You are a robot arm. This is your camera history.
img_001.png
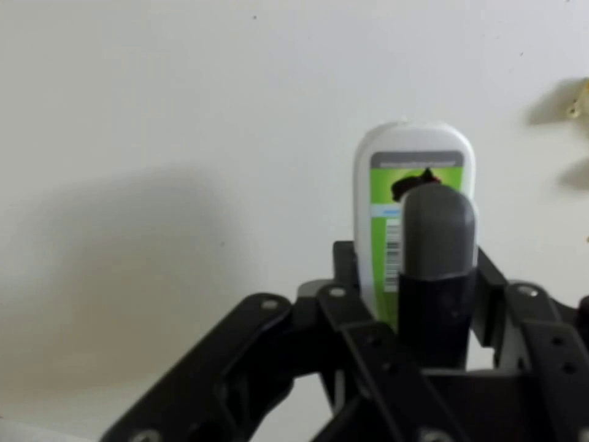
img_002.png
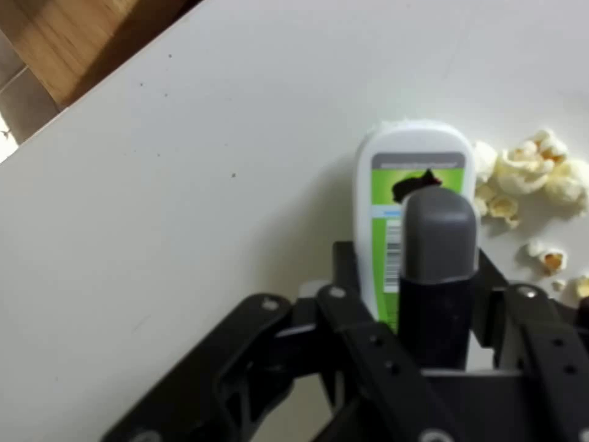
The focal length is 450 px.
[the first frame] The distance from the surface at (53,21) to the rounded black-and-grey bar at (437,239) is 20.2 cm.
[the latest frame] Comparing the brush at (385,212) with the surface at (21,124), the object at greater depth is the surface at (21,124).
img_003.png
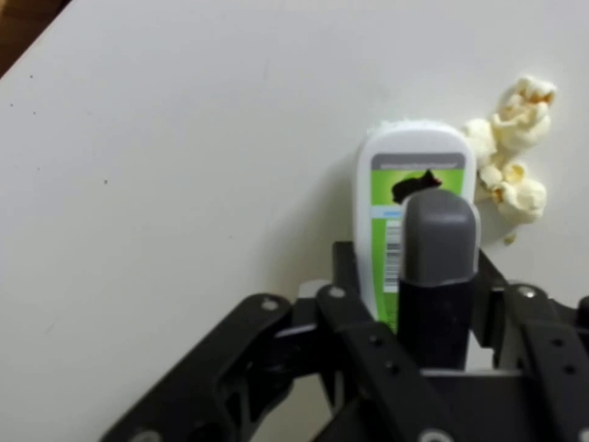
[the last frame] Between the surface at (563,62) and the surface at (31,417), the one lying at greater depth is the surface at (31,417).
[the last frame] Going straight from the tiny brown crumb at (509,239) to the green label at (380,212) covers 5.6 cm.
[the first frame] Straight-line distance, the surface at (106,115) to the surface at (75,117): 1.6 cm.
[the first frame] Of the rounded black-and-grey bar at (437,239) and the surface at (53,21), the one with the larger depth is the surface at (53,21).
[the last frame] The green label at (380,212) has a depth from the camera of 15.7 cm.
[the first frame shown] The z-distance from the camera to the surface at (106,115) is 22.3 cm.
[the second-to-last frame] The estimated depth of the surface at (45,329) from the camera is 27.9 cm.
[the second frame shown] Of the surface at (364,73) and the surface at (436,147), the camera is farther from the surface at (364,73).
